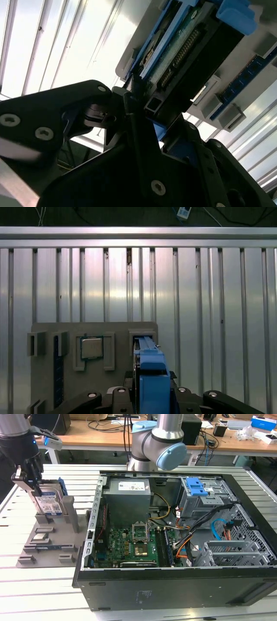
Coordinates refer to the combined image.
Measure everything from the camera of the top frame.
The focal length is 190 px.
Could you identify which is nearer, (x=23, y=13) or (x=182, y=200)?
(x=182, y=200)

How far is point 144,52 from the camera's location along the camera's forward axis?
0.657 feet

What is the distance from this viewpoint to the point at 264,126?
1.065 ft

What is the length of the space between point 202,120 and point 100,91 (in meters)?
0.246

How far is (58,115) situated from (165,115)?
0.061 m

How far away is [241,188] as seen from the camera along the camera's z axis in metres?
0.094

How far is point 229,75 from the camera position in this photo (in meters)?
0.273

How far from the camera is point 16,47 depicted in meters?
0.277

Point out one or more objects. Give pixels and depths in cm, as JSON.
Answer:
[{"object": "disk", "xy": [178, 54], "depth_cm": 10.5}]

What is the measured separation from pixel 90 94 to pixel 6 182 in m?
0.051

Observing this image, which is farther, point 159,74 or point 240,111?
point 240,111

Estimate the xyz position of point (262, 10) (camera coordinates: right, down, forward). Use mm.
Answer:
(82, -62, 126)

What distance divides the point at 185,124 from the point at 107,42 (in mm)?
189

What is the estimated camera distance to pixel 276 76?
27.1 cm

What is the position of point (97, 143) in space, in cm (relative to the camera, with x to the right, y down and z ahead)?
(-7.8, 7.6, 36.3)

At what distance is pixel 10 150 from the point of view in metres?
0.061

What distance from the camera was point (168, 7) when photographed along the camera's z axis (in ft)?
0.602
